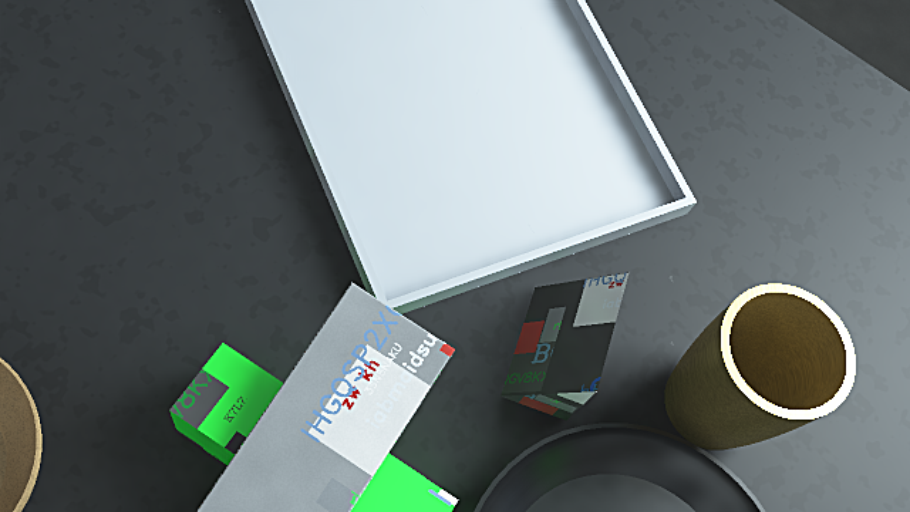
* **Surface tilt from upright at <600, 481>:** 89°
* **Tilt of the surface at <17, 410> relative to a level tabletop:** 49°
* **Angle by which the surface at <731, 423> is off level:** 87°
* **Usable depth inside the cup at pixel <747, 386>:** 0.082 meters
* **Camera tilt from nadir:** 26°
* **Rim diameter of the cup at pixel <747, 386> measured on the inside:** 0.054 meters
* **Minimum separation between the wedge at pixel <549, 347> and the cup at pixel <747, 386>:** 0.039 meters
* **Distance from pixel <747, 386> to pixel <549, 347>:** 0.102 meters
